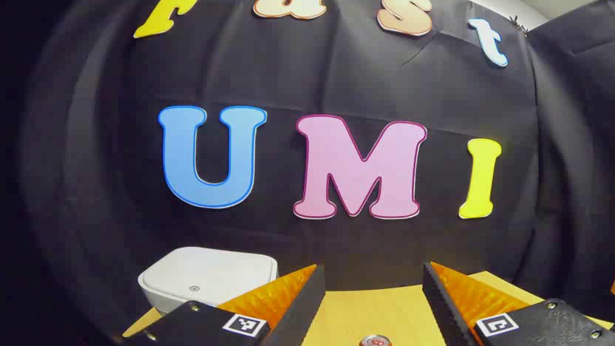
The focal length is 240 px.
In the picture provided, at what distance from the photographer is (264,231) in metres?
0.655

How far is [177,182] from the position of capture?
0.627 m

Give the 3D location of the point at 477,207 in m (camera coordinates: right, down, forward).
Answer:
(0.547, 0.142, 0.626)

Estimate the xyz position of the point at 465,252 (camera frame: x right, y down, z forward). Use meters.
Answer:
(0.529, 0.336, 0.654)

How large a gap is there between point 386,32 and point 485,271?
107.2cm

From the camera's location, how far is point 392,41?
59.0 cm

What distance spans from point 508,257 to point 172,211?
1.241 m

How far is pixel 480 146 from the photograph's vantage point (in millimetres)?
602

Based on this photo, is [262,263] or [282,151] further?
[282,151]

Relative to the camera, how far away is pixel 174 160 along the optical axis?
0.615 metres

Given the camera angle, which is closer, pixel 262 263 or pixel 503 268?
pixel 262 263

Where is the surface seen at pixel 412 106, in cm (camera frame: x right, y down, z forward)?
(29.4, -21.9, 60.0)

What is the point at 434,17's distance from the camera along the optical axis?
0.580 m

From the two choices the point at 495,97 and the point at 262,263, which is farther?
the point at 495,97

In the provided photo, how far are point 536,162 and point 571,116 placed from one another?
280 millimetres

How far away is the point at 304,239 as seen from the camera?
25.79 inches

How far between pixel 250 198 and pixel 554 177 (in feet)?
3.585

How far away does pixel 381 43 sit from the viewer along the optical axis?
591 mm

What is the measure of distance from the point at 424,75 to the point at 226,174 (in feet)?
2.179

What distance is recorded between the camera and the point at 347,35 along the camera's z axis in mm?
589

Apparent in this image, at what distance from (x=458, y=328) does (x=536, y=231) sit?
1.024m
